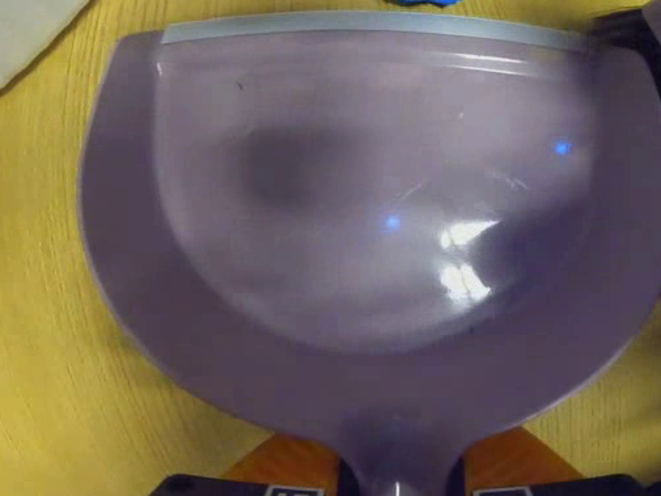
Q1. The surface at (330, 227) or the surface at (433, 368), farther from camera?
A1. The surface at (330, 227)

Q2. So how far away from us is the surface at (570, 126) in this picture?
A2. 134 mm

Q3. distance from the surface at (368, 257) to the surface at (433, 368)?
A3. 49 mm

